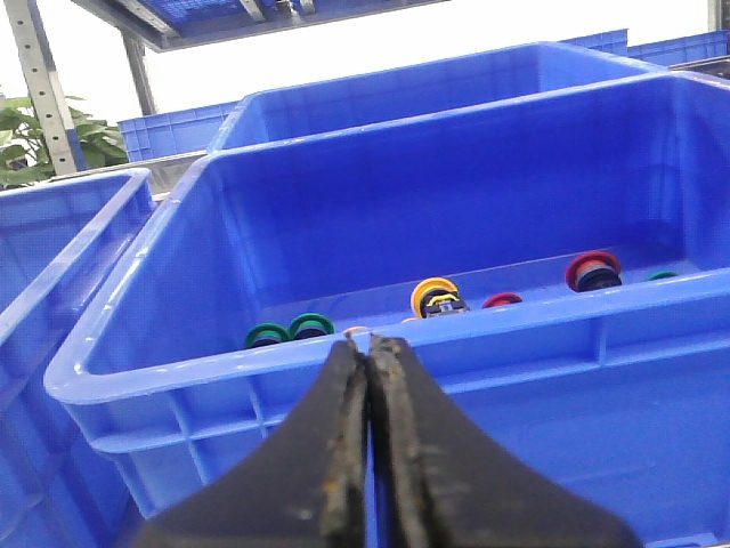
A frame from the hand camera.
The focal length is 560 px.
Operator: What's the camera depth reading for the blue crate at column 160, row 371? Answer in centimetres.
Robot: 21.2 centimeters
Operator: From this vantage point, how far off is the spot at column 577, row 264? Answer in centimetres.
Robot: 42.1 centimeters
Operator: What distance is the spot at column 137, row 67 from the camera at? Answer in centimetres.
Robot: 195.0 centimeters
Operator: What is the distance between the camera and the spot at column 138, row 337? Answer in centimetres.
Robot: 28.4 centimeters
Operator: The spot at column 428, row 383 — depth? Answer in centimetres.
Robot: 9.5 centimeters
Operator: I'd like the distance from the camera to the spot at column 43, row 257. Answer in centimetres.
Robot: 51.6 centimeters
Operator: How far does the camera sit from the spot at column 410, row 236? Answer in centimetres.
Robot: 53.2 centimeters
